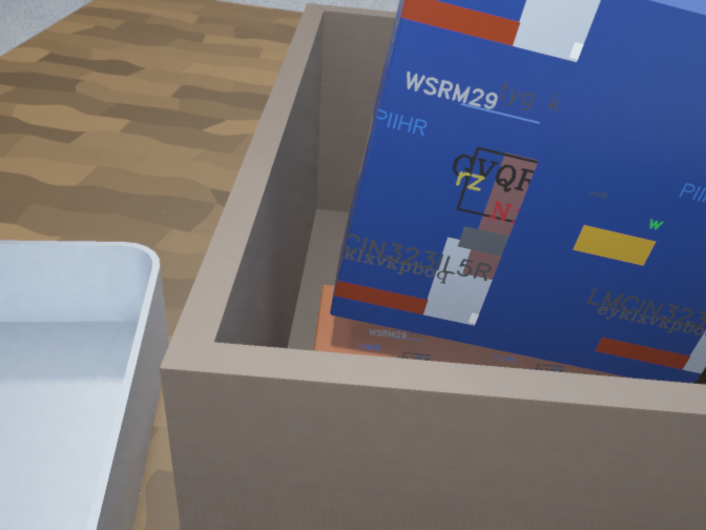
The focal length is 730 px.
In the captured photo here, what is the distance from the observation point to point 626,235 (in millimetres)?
311

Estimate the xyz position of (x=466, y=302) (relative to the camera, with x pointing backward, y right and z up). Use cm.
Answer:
(-33.8, 5.3, -1.7)

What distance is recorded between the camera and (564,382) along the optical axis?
0.234 m

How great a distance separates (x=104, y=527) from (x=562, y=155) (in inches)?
9.71

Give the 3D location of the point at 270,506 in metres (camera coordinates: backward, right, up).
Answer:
(-0.267, -0.030, -0.087)

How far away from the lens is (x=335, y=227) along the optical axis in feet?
1.975

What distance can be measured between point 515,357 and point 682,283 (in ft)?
0.314

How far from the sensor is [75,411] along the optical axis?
430mm

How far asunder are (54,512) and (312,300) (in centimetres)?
21.6

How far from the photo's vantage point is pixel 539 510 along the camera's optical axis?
0.259 m

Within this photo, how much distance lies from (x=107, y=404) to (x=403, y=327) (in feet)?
0.641

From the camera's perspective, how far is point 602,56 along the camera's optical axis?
0.884ft

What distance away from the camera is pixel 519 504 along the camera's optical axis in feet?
0.846

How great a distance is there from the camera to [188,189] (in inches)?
25.23

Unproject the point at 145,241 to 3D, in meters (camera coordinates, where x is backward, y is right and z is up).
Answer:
(-0.575, -0.160, 0.018)

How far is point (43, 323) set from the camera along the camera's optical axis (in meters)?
0.489

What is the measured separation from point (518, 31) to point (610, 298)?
13.3 cm
